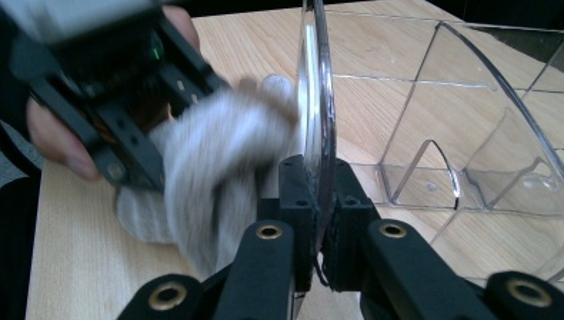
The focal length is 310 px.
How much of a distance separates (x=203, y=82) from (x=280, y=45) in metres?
0.273

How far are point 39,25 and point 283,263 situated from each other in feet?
0.331

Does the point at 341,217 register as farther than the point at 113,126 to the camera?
No

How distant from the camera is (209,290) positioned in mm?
61

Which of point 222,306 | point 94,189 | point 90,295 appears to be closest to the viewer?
point 222,306

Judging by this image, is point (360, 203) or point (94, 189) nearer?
point (360, 203)

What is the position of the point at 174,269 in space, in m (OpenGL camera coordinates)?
(-0.067, -0.068, -0.195)

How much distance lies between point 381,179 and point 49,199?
254mm

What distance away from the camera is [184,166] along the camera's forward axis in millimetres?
134

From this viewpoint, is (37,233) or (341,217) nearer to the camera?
(341,217)

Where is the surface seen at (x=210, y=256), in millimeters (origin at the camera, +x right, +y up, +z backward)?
(-33, -44, -142)

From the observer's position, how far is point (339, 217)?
77mm

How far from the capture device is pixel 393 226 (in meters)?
0.072

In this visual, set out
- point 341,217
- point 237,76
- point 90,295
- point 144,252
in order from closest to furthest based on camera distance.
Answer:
point 341,217
point 90,295
point 144,252
point 237,76

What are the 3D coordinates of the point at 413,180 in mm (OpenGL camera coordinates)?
(111, -17, -261)

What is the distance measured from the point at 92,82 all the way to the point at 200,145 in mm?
57

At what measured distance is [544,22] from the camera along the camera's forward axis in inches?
50.77

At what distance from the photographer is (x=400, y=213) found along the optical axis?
0.238m

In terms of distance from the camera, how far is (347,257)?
79 mm

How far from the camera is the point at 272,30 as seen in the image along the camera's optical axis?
1.437 feet

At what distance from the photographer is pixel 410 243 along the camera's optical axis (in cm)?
6.6

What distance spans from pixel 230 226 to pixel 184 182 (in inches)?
1.13

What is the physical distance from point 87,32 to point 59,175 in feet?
0.600
